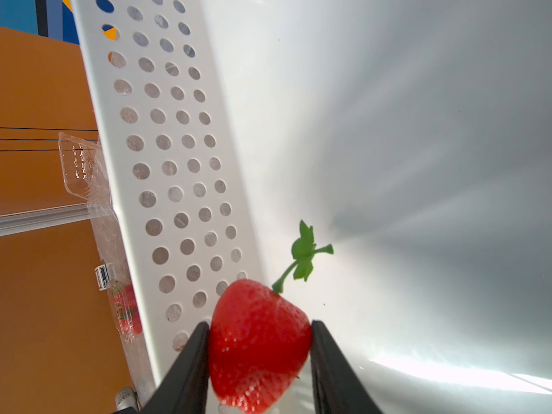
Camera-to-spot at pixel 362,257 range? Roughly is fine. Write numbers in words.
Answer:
twelve centimetres
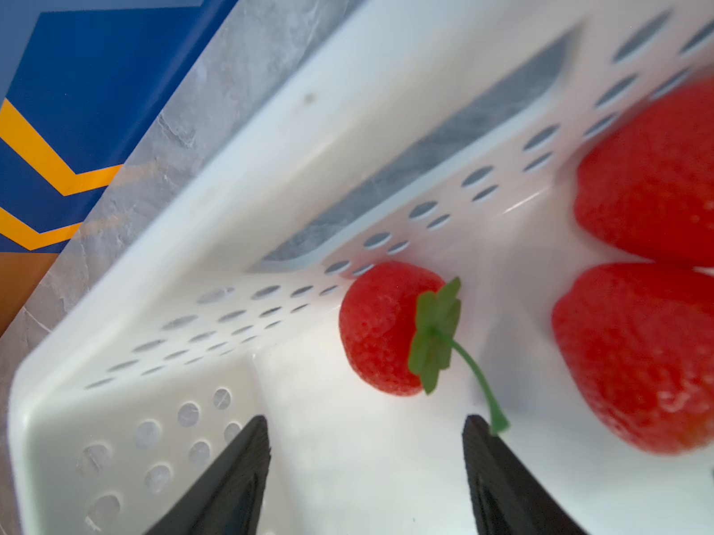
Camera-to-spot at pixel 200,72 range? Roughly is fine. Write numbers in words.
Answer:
eighteen centimetres
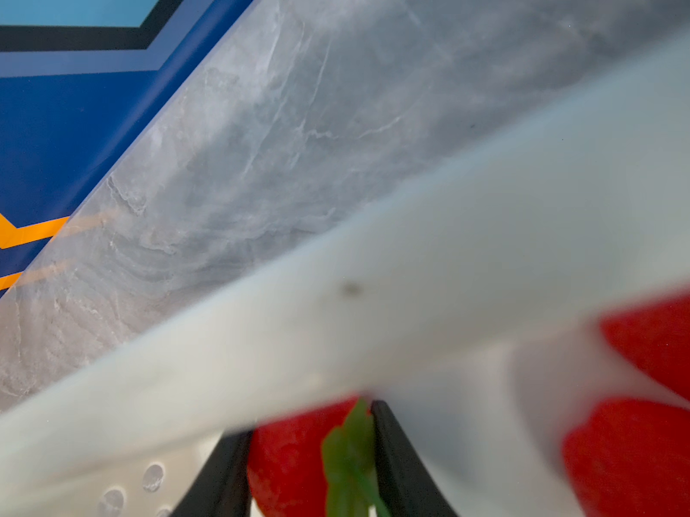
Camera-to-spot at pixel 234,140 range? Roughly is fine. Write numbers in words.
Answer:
thirteen centimetres
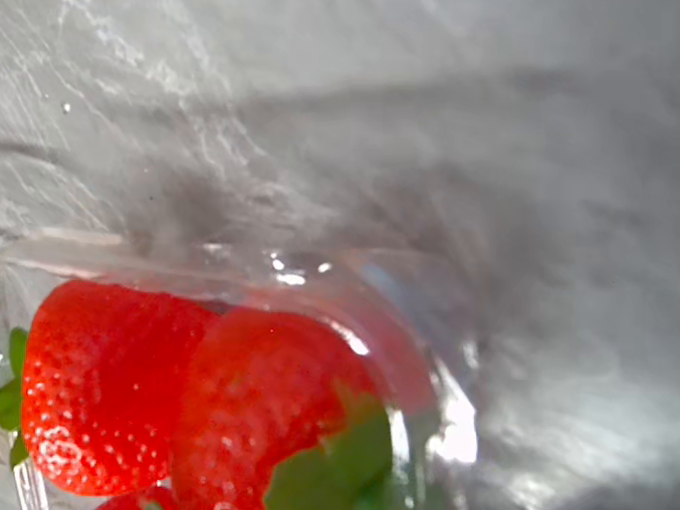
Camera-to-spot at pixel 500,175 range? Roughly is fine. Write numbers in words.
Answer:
ten centimetres
